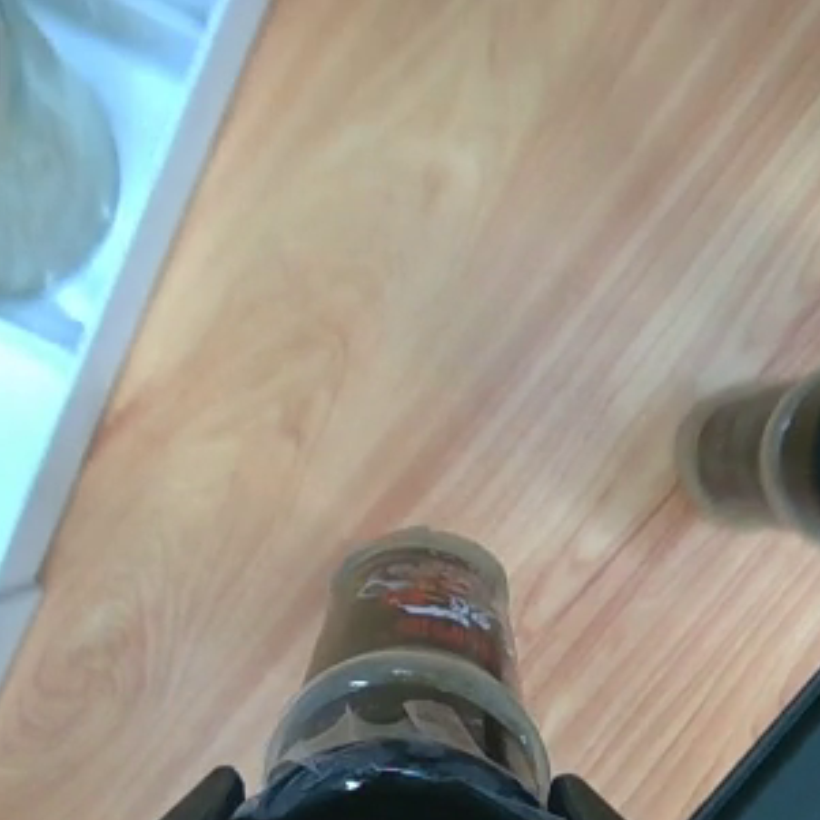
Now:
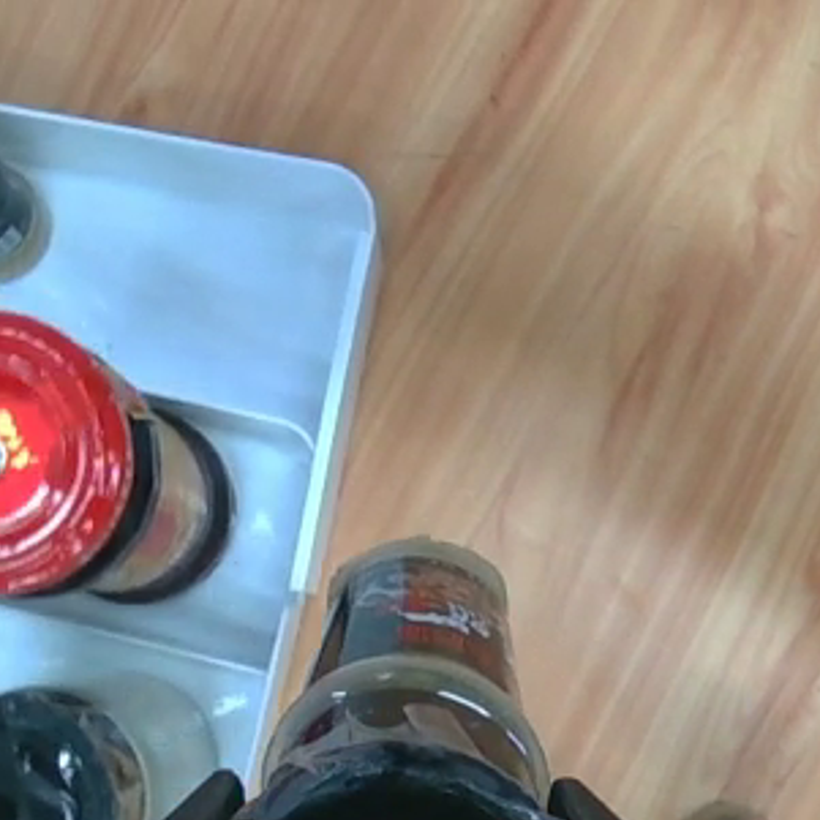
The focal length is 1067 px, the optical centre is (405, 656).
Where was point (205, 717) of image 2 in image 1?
[112, 130]
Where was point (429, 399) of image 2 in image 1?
out of view
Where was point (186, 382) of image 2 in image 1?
out of view
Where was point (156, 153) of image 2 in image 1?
out of view
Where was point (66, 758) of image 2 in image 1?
out of view
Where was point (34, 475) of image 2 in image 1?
out of view
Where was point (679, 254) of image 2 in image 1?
out of view
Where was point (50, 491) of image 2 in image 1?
out of view
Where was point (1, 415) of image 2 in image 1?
out of view
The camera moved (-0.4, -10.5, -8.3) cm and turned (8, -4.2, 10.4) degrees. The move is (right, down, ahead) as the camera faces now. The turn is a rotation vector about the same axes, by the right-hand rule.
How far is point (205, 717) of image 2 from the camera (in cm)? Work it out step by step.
In image 1: (112, 130)
Lens distortion: small
With the camera's turn undone = (112, 130) rotated by (-8, 4.2, -10.4) degrees = (137, 361)
Shift in y = 361 - 717 = -356 px
Pixels from centre = 361 - 656 = -295 px
Depth = (focal length * move down - pixels from centre * move ahead) / shift = (1067 * (-10.5) - (-295) * (-8.3)) / (-356) = (-11203.5 - 2448.5) / (-356) = -13652 / (-356) = 38.3 cm
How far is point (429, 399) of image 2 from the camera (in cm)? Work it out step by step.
In image 1: out of view, so can't triangulate
Estimated depth ~ 37.7 cm
